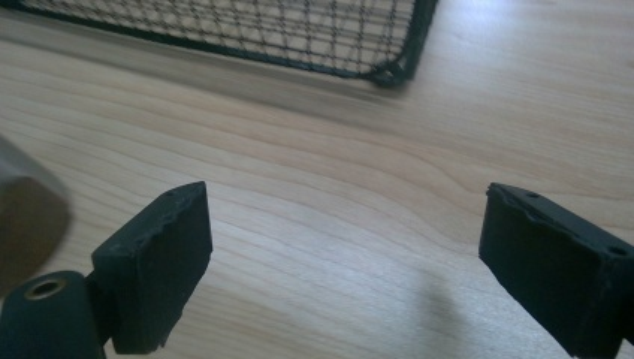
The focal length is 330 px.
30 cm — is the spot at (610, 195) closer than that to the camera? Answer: yes
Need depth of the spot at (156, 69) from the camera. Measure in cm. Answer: 19.6 cm
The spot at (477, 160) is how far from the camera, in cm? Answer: 14.8 cm
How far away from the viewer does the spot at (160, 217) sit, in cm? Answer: 7.2 cm
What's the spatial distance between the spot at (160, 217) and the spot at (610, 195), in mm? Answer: 170 mm
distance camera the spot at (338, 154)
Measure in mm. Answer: 155 mm
